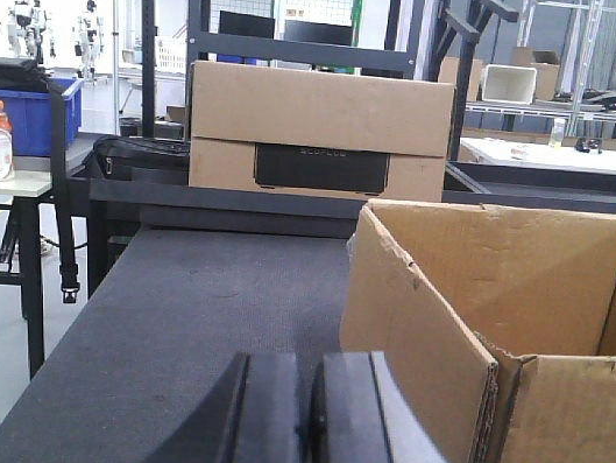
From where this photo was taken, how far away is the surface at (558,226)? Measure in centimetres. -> Somewhere near 62.6 centimetres.
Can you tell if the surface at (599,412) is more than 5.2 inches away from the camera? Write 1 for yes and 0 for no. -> 1
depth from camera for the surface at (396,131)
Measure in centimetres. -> Depth: 108.3 centimetres.
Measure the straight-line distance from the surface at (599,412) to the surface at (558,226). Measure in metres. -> Roughly 0.348 metres.
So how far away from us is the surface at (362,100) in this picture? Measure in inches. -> Depth: 41.6 inches.
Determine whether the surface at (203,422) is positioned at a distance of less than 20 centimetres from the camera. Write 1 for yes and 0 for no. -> 1
